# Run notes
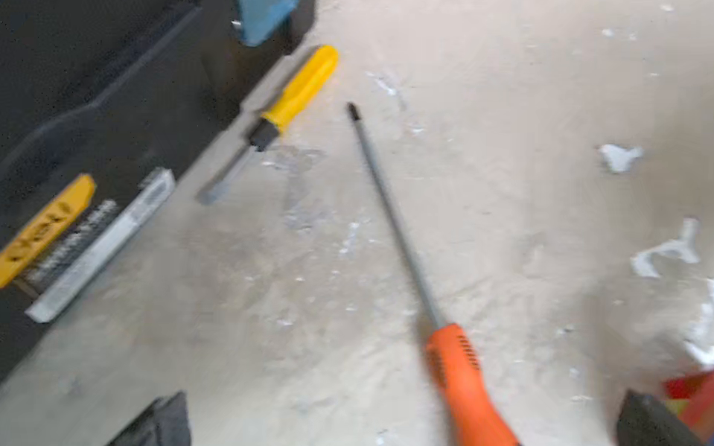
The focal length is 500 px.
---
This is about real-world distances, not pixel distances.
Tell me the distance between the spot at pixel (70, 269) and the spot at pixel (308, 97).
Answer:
about 15.7 cm
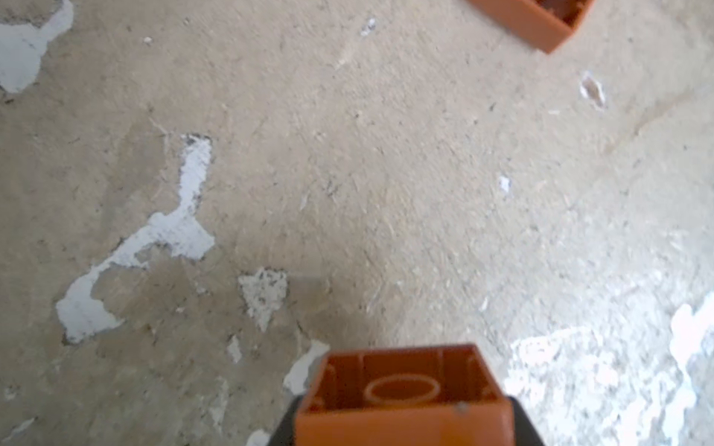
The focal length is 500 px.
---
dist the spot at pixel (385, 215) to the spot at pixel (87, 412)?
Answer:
about 9.4 cm
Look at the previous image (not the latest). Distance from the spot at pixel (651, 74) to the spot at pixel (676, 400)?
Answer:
about 22.3 cm
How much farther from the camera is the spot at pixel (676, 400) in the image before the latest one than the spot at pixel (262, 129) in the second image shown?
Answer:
12.7 cm
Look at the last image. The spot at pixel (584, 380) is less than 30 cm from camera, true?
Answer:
yes
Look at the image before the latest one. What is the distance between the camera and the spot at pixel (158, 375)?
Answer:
about 27.4 cm
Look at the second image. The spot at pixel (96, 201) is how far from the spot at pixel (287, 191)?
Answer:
about 5.3 cm
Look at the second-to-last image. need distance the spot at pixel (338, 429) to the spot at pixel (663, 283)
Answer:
about 20.9 cm
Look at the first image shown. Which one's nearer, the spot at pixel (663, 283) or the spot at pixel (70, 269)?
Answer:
the spot at pixel (70, 269)
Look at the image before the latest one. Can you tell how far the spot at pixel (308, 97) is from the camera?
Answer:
about 32.7 cm
